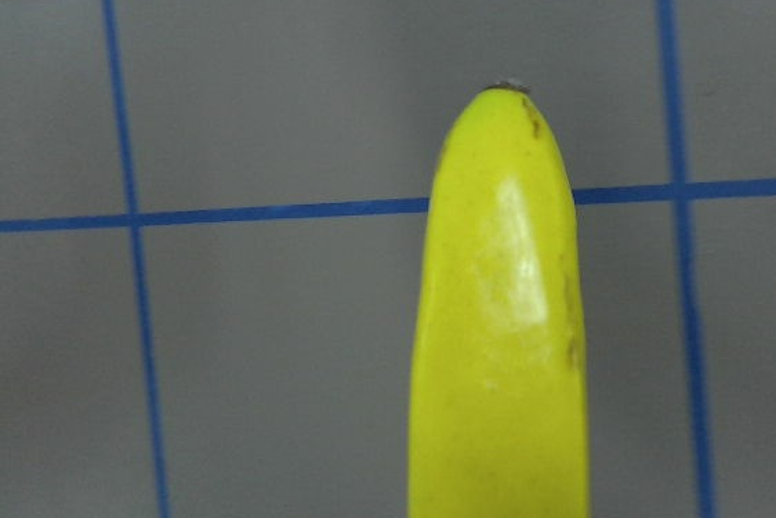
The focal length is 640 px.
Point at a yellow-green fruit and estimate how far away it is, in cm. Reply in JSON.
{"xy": [499, 439], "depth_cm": 12.2}
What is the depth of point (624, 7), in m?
0.39
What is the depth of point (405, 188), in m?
0.43
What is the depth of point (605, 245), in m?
0.39
